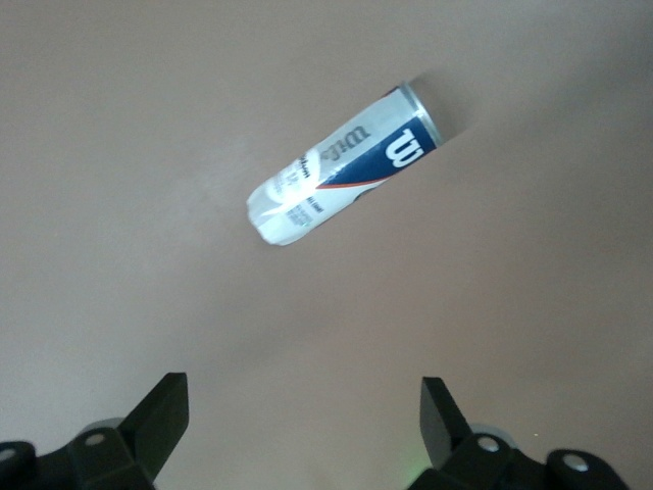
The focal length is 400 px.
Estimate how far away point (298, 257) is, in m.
0.51
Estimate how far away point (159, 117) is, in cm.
47.7
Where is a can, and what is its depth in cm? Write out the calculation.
Pixel: (393, 133)
Endpoints: (254, 225), (426, 111)
Size in the image = sqrt((426 - 254)**2 + (225 - 111)**2) = 206 px
Physical size ~ 21.0 cm
Distance = focal length * physical size / size in the image = 400 * 21.0 / 206 = 40.8 cm
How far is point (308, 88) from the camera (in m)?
0.44
